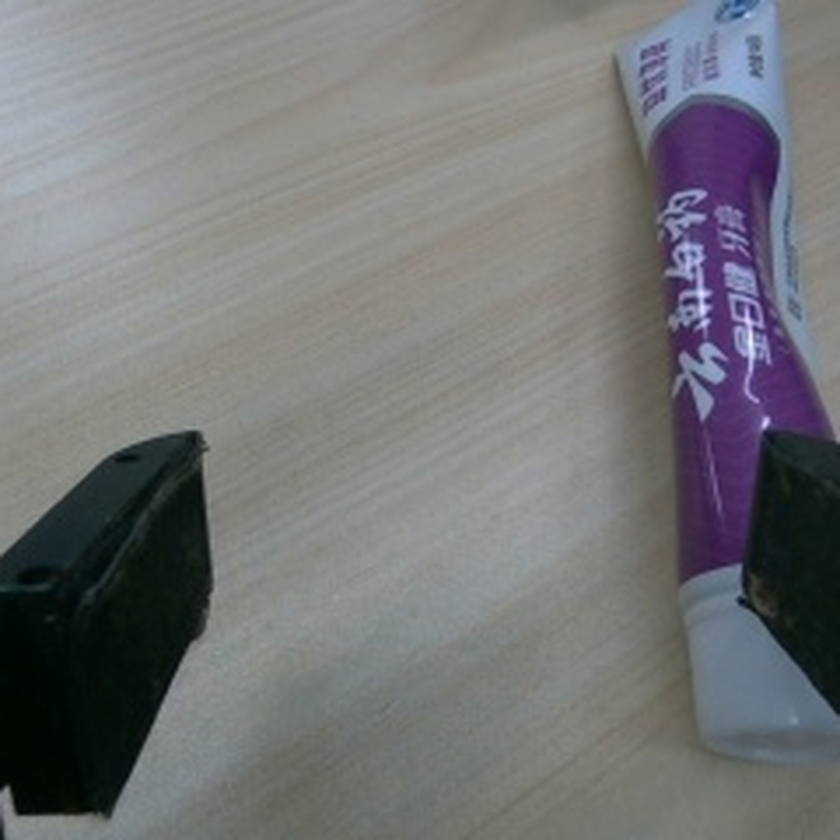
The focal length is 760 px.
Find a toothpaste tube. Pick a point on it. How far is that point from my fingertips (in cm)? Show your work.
Where the fingertips would meet: pixel (485, 471), depth ≈ 11.4 cm
Toothpaste tube: pixel (701, 68), depth ≈ 18.1 cm
Forward = object depth − fingertip depth = 18.1 − 11.4 = 6.7 cm
Right of the fingertips ≈ 5.8 cm
Down from the fingertips ≈ -9.2 cm
Straight-line distance = √(forward² + right² + down²) = √(6.7² + 5.8² + (-9.2)²) = 12.8 cm
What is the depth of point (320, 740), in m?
0.121
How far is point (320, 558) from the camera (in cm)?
13.8
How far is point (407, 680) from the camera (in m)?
0.127
